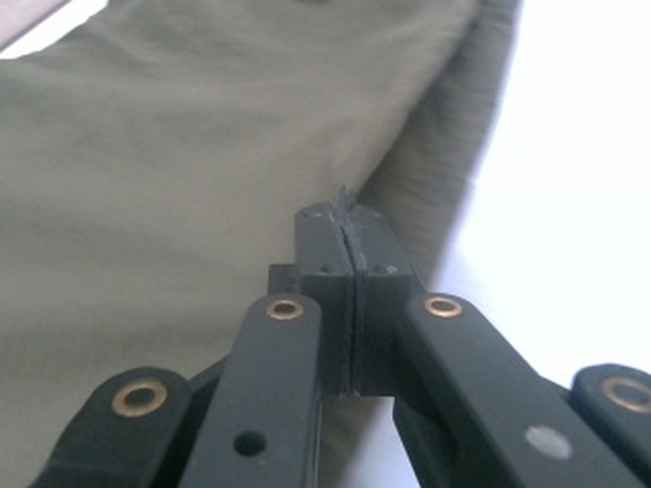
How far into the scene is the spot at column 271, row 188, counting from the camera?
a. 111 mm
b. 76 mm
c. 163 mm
c
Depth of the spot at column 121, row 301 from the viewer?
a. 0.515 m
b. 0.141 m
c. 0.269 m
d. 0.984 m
b
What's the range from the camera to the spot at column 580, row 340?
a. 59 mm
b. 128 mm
b
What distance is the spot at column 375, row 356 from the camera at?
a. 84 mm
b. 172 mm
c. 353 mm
a
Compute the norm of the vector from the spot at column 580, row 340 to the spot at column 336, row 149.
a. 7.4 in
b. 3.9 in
b
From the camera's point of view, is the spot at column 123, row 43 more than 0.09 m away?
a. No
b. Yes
b
